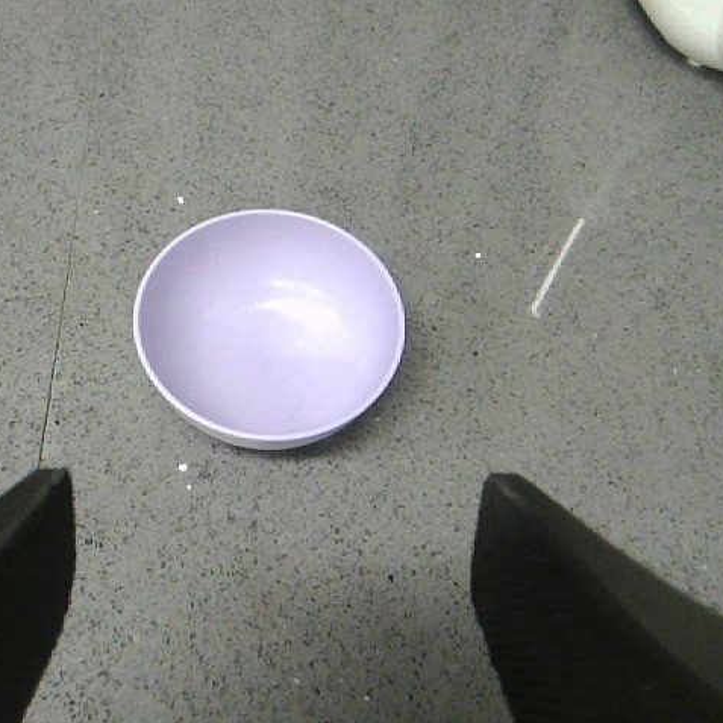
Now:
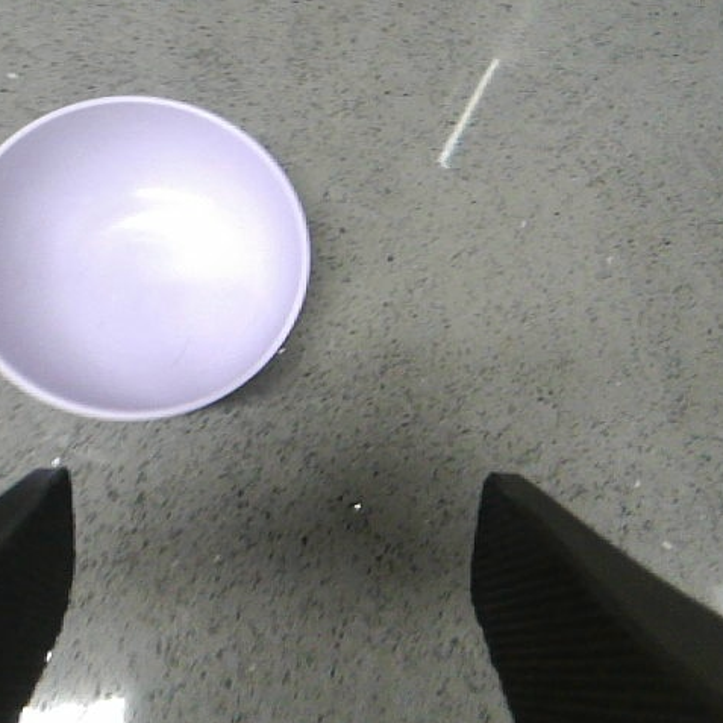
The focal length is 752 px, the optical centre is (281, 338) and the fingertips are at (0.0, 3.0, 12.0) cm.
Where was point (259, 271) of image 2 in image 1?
[362, 348]
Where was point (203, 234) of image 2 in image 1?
[319, 319]
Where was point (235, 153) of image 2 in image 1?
[350, 254]
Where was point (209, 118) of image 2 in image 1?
[335, 230]
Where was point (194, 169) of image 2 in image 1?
[317, 267]
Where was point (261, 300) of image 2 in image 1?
[361, 368]
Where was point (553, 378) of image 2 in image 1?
[623, 466]
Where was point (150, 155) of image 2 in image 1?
[284, 255]
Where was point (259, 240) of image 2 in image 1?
[365, 323]
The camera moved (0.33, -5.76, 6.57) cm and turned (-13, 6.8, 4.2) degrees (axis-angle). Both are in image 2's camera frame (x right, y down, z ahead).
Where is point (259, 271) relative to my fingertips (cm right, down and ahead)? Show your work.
Same point in image 1: (362, 348)
Lens distortion: small
Without the rotation = (362, 348) rotated by (13, -6.8, -4.2) degrees = (267, 172)
Parallax in y = 172 − 271 = -99 px
Pixels from centre = 172 − 338 = -166 px
Depth = (focal length × move down − pixels from centre × move ahead) ÷ parallax = (752 × (-5.76) − (-166) × 6.57) ÷ (-99) = (-4331.52 − (-1090.62)) ÷ (-99) = -3240.9 ÷ (-99) = 32.7 cm
Right of the camera = (x − centre x) × depth ÷ focal length = (259 − 281) × 32.7 ÷ 752 = -1.0 cm
Down from the camera = (y − centre y) × depth ÷ focal length = (271 − 338) × 32.7 ÷ 752 = -2.9 cm
Offset = (right, down, depth) − fingertips = (-1.0, -2.9, 32.7) − (0.0, 3.0, 12.0) = (-1.0, -5.9, 20.7) cm
Between the fingers? no
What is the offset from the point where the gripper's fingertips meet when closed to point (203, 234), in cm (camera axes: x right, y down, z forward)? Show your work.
Same point in image 1: (319, 319)
Lens distortion: small
Without the rotation = (319, 319) rotated by (13, -6.8, -4.2) degrees = (221, 145)
Parallax in y = 145 − 234 = -89 px
Pixels from centre = 145 − 338 = -193 px
Depth = (focal length × move down − pixels from centre × move ahead) ÷ parallax = (752 × (-5.76) − (-193) × 6.57) ÷ (-89) = (-4331.52 − (-1268.01)) ÷ (-89) = -3063.51 ÷ (-89) = 34.4 cm
Right of the camera = (x − centre x) × depth ÷ focal length = (203 − 281) × 34.4 ÷ 752 = -3.6 cm
Down from the camera = (y − centre y) × depth ÷ focal length = (234 − 338) × 34.4 ÷ 752 = -4.8 cm
Offset = (right, down, depth) − fingertips = (-3.6, -4.8, 34.4) − (0.0, 3.0, 12.0) = (-3.6, -7.8, 22.4) cm
Between the fingers? no
